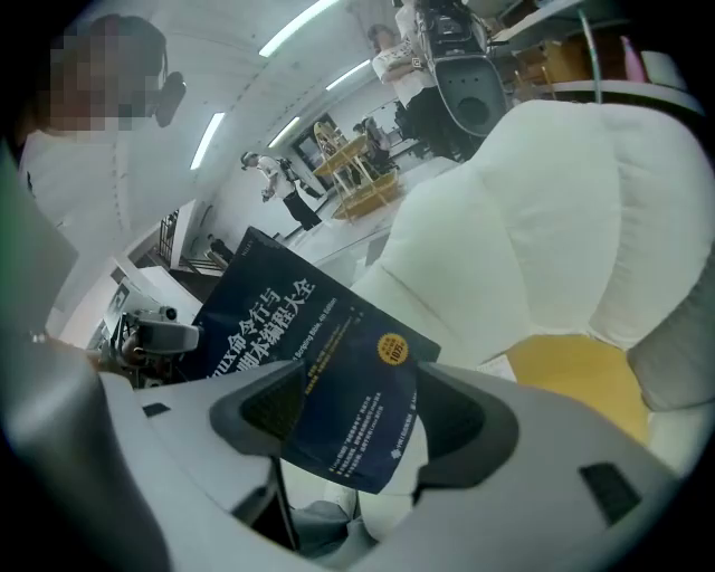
The depth of the surface at (240, 198) exceeds that of the surface at (389, 196) by 357.2 centimeters.
Seen from the camera, the surface at (360, 239) lies at a depth of 45.8 centimeters.
The distance between the lens and the surface at (356, 208) is 53.7 centimeters.
Checking the surface at (264, 217) against the surface at (372, 198), the one with less depth is the surface at (372, 198).
